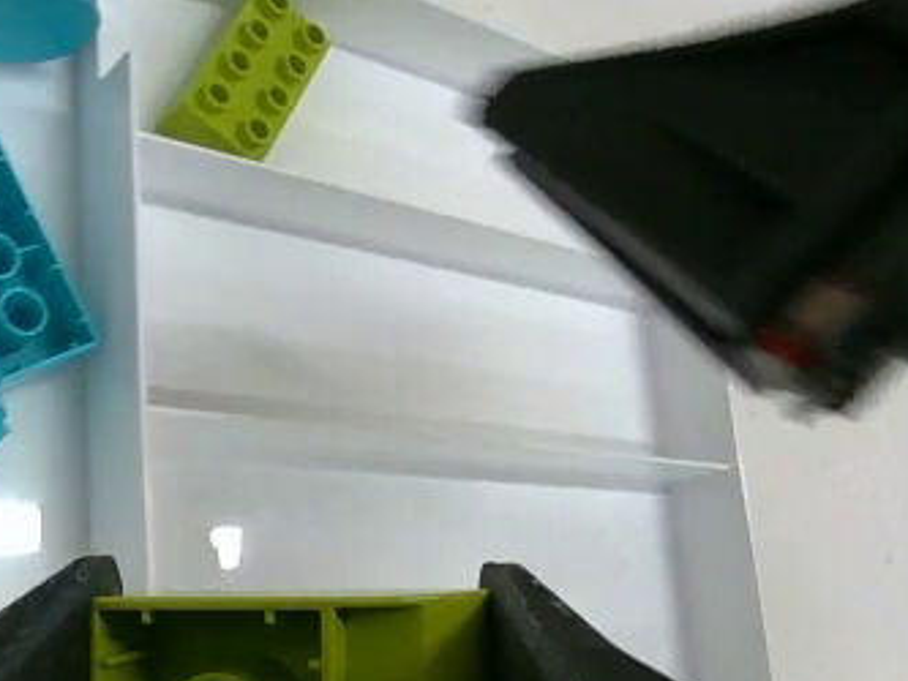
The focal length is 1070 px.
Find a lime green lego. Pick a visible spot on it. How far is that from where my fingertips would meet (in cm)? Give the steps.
Where the fingertips would meet: pixel (315, 586), depth ≈ 14.9 cm
Lime green lego: pixel (271, 53), depth ≈ 34.6 cm
Ahead = object depth − fingertip depth = 34.6 − 14.9 = 19.7 cm
Right of the fingertips ≈ -2.2 cm
Down from the fingertips ≈ -15.2 cm
Straight-line distance = √(ahead² + right² + down²) = √(19.7² + (-2.2)² + (-15.2)²) = 25.0 cm
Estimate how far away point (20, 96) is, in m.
0.31
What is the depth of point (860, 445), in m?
0.56
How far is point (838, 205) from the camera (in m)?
0.19
